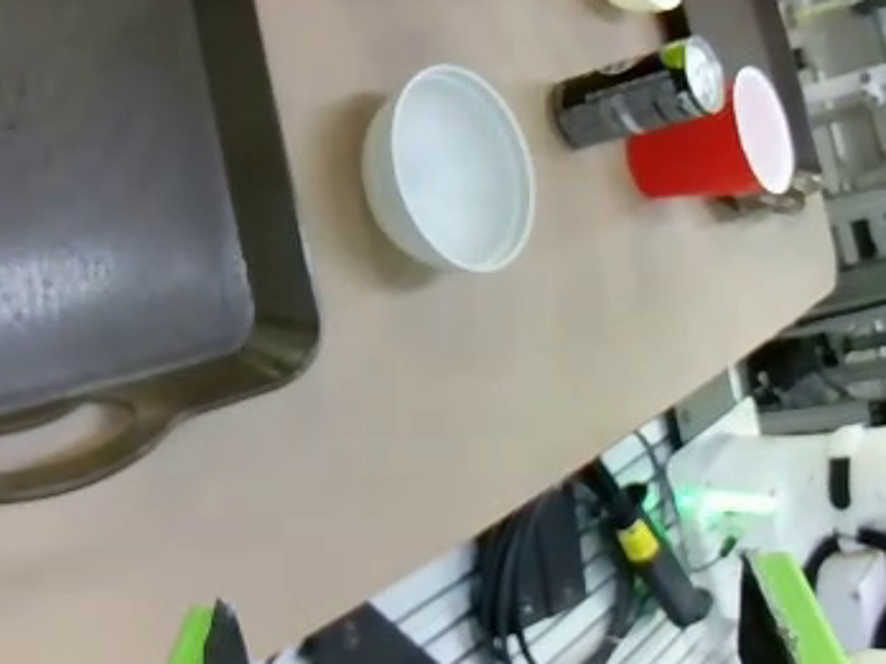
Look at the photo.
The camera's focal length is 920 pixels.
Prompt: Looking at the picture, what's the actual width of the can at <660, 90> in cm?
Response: 4.5

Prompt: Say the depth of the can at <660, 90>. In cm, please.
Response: 55.8

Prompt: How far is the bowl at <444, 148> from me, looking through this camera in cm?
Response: 53.2

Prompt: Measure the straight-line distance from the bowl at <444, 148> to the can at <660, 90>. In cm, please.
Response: 14.4

